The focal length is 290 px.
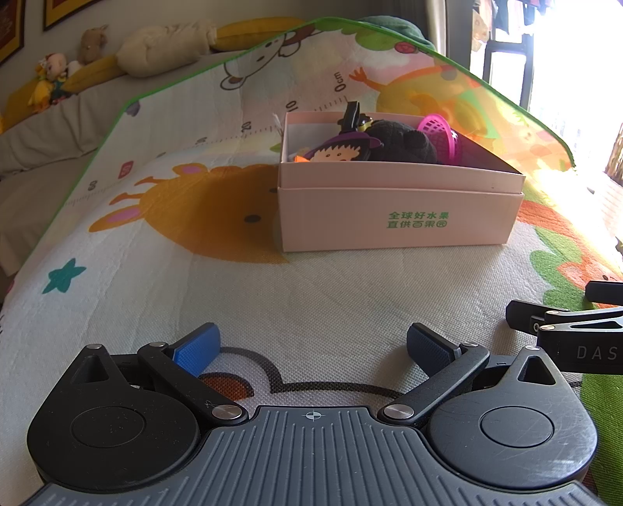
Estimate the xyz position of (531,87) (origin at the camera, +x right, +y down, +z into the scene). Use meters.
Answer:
(1.971, -1.524, 1.722)

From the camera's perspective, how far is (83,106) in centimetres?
82.9

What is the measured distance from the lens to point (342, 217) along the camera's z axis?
0.19m

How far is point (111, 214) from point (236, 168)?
0.17 m

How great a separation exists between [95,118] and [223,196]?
1.13 m

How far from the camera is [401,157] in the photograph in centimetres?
24.0

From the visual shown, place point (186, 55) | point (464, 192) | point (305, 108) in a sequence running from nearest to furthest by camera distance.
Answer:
point (464, 192) < point (305, 108) < point (186, 55)

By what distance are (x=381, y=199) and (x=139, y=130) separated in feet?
2.21

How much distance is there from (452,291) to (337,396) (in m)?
0.11

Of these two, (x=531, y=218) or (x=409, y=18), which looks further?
(x=409, y=18)

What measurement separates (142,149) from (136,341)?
0.60 meters

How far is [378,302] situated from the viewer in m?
0.17

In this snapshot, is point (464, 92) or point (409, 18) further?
point (409, 18)

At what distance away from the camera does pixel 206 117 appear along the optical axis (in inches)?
22.21

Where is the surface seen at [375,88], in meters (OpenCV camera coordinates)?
(0.111, -0.295, 0.440)

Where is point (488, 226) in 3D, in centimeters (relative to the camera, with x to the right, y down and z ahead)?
(14.3, -2.5, 20.5)

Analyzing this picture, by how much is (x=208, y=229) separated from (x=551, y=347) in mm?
251

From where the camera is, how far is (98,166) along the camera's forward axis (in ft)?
1.81

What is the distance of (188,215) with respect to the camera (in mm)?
253

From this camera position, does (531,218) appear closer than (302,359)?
No

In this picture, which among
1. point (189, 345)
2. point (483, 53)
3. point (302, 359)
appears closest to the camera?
point (189, 345)

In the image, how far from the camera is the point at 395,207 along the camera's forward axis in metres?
0.19

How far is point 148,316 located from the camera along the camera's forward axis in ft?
0.52
